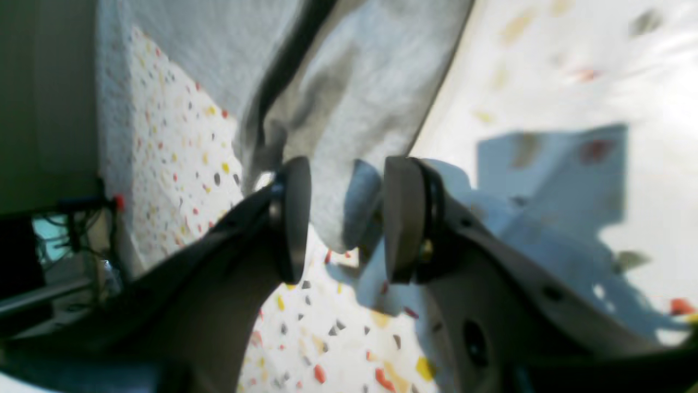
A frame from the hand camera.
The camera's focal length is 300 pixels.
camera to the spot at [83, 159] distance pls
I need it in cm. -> About 65.0 centimetres.
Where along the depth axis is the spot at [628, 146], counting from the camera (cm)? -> About 8.6 centimetres.
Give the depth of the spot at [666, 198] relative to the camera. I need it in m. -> About 0.082 metres.
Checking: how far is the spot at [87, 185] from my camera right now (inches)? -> About 26.4 inches.
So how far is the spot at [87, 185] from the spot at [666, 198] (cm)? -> About 91.5 centimetres.
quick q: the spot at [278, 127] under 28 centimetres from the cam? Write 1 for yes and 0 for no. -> 1
